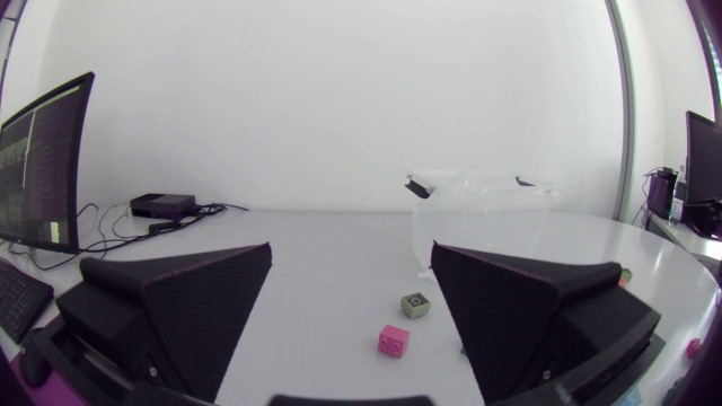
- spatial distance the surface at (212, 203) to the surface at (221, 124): 26.4 cm
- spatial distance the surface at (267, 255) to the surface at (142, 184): 104.8 cm
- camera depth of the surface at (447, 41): 70.0 cm
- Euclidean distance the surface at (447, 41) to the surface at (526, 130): 42.8 cm
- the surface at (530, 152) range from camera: 77.9 cm
